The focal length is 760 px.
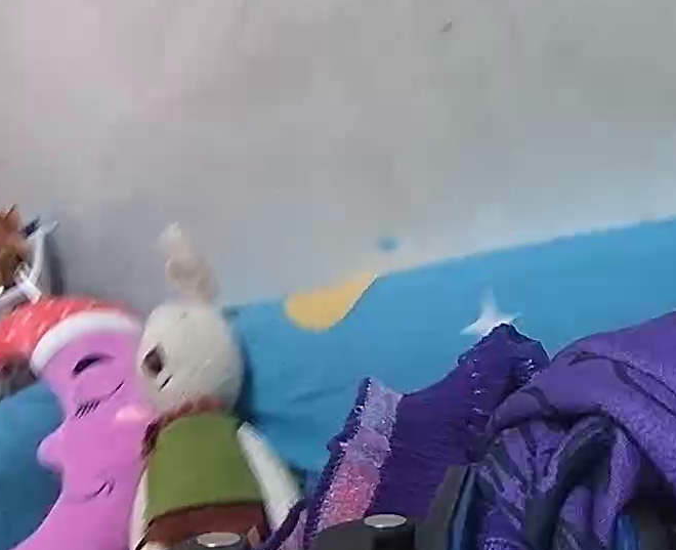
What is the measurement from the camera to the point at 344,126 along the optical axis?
676mm

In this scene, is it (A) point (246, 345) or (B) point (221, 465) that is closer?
(B) point (221, 465)

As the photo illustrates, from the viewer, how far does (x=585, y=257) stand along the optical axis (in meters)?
0.469

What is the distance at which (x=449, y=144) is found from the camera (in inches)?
23.88

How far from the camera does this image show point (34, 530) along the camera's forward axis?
71.5 cm

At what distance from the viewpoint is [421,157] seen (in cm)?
62.8

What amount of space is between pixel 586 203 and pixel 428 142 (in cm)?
14.6

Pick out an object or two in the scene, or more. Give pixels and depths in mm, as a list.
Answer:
- pink moon pillow (65,469): 686 mm

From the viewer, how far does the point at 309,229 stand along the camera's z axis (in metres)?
0.745

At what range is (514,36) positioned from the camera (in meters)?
0.537

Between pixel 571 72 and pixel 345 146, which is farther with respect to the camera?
pixel 345 146

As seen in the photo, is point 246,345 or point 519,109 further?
point 246,345

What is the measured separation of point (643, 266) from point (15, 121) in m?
0.996

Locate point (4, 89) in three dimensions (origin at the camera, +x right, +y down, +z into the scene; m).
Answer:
(-0.541, -0.287, 1.105)

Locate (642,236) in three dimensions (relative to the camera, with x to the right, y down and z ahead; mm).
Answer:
(186, -25, 444)

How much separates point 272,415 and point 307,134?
0.841 feet

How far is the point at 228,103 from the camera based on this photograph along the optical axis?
76.7 centimetres

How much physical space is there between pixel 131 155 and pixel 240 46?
0.247 meters
